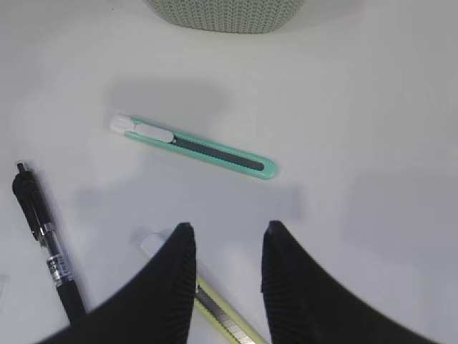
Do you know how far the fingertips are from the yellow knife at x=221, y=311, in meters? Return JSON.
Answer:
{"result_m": 0.133}
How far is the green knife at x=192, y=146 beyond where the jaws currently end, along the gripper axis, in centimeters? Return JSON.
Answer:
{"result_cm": 14.3}
